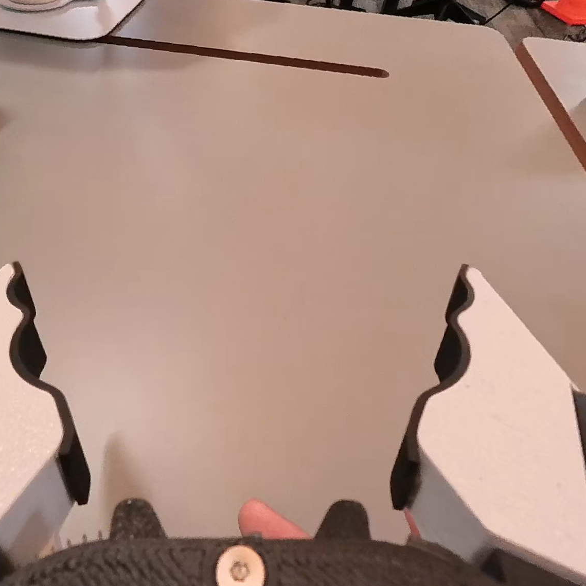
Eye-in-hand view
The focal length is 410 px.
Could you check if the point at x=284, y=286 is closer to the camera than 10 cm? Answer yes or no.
no

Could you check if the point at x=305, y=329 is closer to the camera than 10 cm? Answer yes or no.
no

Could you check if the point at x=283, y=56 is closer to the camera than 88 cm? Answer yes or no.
yes

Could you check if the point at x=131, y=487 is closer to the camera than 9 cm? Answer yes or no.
no

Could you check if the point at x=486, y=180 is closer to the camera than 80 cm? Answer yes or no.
yes

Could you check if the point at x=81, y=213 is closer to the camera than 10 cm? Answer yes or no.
no

